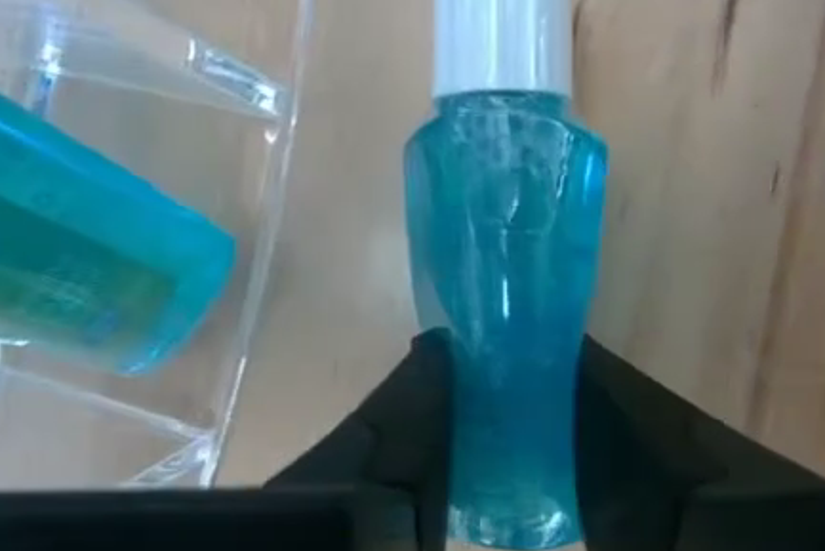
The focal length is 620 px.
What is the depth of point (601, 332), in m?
0.11
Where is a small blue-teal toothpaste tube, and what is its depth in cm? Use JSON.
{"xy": [505, 244], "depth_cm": 9.2}
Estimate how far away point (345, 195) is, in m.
0.12
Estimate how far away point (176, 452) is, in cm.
12.4
